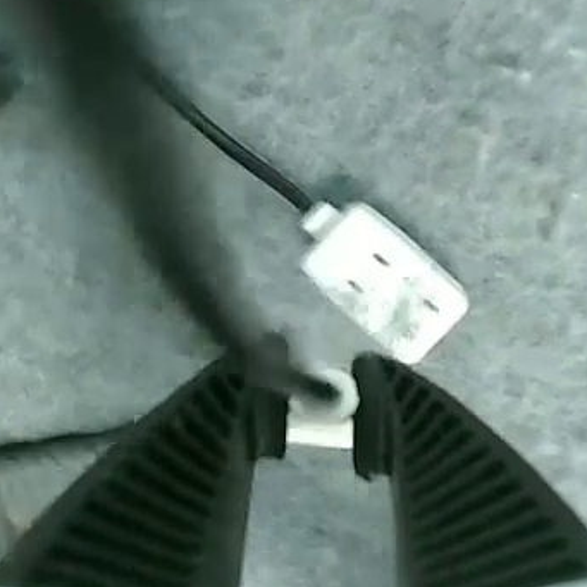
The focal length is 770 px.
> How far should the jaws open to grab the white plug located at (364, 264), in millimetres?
Looks like 32 mm.
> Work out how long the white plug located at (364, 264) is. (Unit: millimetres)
Estimated 61 mm.
